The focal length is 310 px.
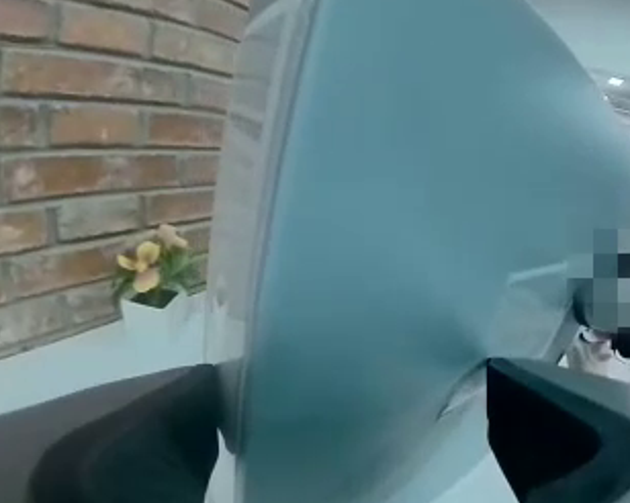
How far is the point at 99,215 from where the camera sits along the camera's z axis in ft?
1.199

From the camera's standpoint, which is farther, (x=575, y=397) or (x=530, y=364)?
(x=530, y=364)

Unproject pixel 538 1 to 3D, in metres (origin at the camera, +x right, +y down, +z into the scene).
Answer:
(1.969, -2.234, 1.796)

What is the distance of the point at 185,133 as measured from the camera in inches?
16.58

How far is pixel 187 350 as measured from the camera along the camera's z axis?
15.76 inches

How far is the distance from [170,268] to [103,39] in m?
0.291

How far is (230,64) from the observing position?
1.411ft

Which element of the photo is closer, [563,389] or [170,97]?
[563,389]

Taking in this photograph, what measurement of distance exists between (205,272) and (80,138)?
29.6 centimetres

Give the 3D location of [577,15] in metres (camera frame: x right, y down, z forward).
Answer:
(2.232, -2.014, 1.628)

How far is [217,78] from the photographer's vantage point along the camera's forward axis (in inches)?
16.75

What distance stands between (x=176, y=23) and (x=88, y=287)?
37.4cm

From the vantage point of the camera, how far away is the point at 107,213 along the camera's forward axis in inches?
14.68

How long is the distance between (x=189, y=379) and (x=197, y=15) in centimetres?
47.8

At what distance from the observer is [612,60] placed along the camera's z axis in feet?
5.220

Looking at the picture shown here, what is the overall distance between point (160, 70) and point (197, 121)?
9.2 centimetres

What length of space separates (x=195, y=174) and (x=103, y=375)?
0.996ft

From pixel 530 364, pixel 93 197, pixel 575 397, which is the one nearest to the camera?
pixel 575 397

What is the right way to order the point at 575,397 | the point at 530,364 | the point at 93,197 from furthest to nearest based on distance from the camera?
the point at 93,197 > the point at 530,364 > the point at 575,397

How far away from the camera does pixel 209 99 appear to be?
0.429m

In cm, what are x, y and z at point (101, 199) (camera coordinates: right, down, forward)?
(-27.6, -6.1, 36.0)

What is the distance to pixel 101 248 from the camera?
38.1cm
